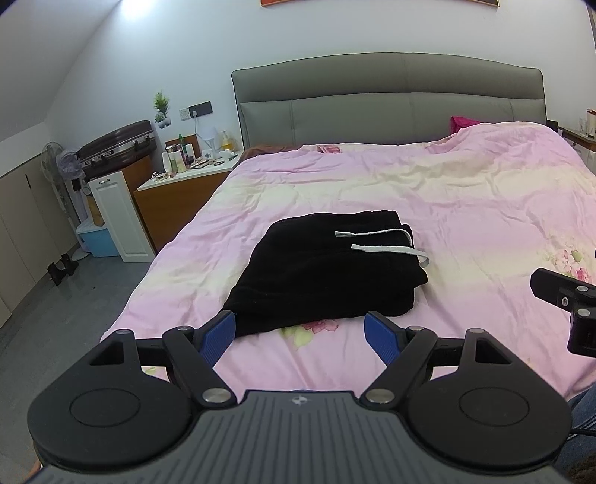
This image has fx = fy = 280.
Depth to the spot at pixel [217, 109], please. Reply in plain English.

Depth: 62.1 inches.

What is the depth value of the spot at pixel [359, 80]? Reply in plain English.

Roughly 49.3 inches from the viewpoint.

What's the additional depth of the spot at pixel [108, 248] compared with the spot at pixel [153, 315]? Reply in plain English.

Something like 58.7 inches.

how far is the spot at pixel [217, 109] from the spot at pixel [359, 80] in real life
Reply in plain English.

About 35.4 inches, straight-line.

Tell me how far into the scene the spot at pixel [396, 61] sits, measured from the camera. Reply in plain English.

Depth: 46.0 inches.

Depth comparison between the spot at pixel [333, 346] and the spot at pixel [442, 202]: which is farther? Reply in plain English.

Farther: the spot at pixel [442, 202]

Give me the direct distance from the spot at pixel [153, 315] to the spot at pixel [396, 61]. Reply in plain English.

approx 60.9 inches

